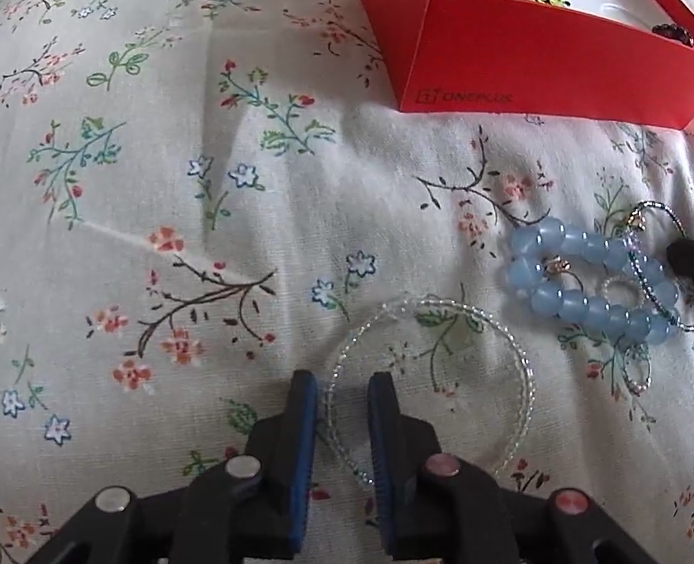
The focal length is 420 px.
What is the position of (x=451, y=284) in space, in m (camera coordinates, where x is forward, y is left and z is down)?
(0.132, -0.033, 0.001)

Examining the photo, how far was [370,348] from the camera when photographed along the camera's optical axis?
12.2 centimetres

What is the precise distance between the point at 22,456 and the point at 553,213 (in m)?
0.20

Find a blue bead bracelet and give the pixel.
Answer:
(586, 288)

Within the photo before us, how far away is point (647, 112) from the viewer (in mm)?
160

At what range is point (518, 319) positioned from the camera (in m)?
0.13

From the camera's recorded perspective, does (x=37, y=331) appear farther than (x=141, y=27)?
No

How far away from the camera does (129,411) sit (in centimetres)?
10.5

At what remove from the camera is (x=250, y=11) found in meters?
0.16

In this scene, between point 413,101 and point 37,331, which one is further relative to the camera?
point 413,101

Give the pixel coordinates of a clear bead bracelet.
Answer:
(440,370)

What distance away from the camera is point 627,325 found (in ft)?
0.43

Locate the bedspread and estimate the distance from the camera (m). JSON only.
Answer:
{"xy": [82, 191], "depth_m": 0.126}

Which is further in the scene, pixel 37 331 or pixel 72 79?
pixel 72 79

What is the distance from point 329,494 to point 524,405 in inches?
2.55

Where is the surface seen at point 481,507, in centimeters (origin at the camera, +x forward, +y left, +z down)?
(6.4, -2.4, 4.0)

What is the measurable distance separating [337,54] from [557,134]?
0.323 ft

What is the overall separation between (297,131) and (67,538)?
0.14 meters

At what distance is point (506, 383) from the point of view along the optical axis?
0.12 meters

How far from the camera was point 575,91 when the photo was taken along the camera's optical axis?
14.7 cm

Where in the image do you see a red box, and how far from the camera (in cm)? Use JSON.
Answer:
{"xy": [551, 73], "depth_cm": 13.7}
